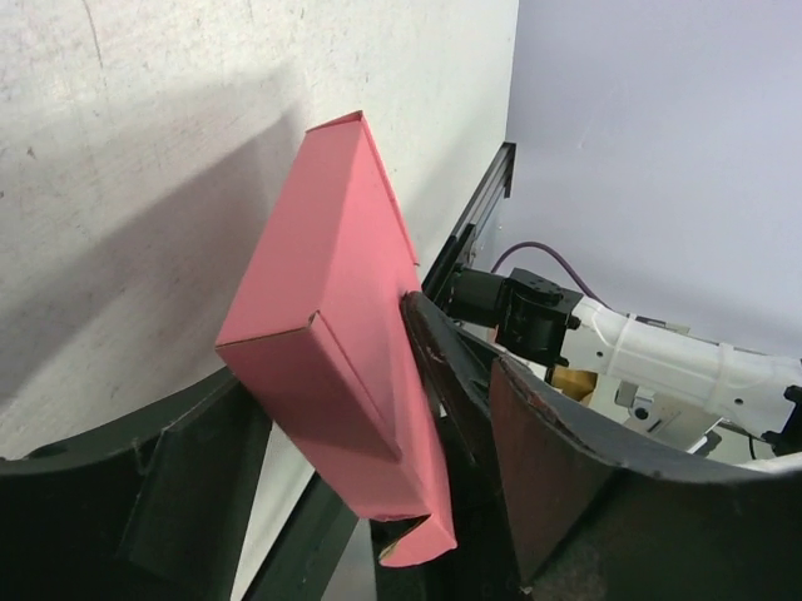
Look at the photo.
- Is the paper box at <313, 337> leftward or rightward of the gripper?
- I'm going with left.
